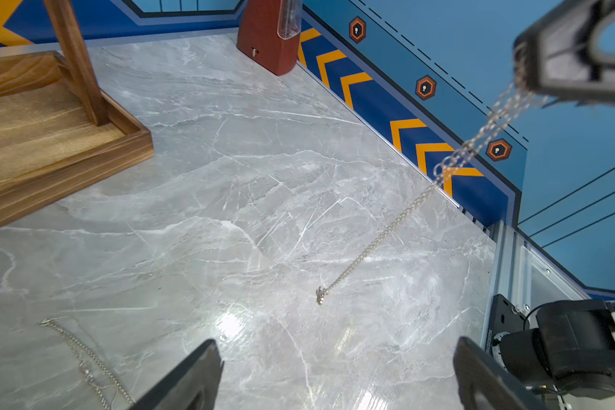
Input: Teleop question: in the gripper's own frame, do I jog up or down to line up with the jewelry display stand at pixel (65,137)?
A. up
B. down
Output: A.
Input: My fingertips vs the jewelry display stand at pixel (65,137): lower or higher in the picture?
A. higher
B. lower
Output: B.
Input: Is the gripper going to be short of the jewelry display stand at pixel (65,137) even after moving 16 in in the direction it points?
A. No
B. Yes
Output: A.
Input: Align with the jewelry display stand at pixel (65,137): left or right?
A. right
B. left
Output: B.
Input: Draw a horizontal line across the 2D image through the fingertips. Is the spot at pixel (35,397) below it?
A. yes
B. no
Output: A.
